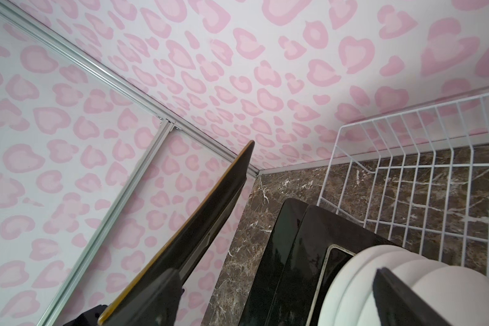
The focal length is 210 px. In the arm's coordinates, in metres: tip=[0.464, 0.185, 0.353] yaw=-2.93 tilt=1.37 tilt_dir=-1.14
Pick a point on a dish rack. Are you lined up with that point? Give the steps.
Dish rack: at (451, 175)
Where the gripper would land if lowered vertically: below the image
Offset right in the image ≈ 0.093 m
Offset up in the image ≈ 0.219 m
Image right, in the arm's axes = (cos(yaw), sin(yaw)) = (cos(-2.93), sin(-2.93)) = (-0.978, -0.210)
Image up, in the arm's axes = (-sin(yaw), cos(yaw)) = (0.210, -0.978)
Move = offset right * image right + offset up * image up = 0.093 * (-0.978, -0.210) + 0.219 * (0.210, -0.978) = (-0.045, -0.234) m
Goal = tip + move = (0.464, 0.185) + (-0.045, -0.234) = (0.419, -0.049) m
Length of the move = sqrt((-0.045)^2 + (-0.234)^2) = 0.238 m
Lined up (within 0.02 m)? 0.238 >= 0.02, so no
